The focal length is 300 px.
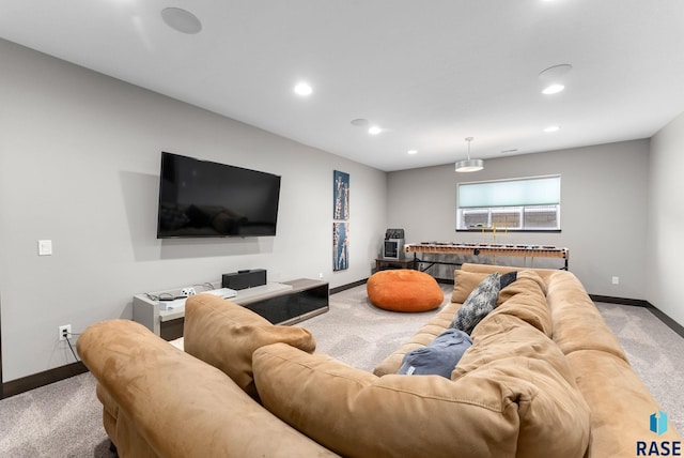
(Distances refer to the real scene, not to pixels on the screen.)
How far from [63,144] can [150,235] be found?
3.14ft

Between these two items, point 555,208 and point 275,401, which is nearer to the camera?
point 275,401

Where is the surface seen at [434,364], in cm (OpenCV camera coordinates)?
(34, 50, 112)

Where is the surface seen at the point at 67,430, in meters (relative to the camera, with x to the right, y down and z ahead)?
(-1.64, 1.20, 1.82)

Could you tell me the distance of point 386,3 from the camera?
175 centimetres

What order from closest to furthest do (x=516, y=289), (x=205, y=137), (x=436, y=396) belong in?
(x=436, y=396) → (x=516, y=289) → (x=205, y=137)

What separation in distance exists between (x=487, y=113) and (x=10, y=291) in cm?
452

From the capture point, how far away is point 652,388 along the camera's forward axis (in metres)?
2.26

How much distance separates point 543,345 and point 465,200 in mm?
5324

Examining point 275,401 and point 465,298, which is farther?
point 465,298

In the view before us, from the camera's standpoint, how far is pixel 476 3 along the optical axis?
68.8 inches

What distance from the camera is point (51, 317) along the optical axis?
2.34 m

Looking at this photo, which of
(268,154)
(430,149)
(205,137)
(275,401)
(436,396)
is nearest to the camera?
(436,396)

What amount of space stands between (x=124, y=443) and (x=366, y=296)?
395 cm

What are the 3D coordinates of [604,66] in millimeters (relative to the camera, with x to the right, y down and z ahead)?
(2076, -1281, 2402)

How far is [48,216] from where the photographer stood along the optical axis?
2.32m

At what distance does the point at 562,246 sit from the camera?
494 cm

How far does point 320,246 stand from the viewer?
4902 millimetres

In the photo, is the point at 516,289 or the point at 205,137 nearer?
the point at 516,289

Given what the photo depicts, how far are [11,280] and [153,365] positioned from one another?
2147 millimetres

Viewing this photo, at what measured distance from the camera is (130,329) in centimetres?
126

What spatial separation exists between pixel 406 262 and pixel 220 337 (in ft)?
16.6

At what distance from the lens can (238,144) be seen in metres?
3.66
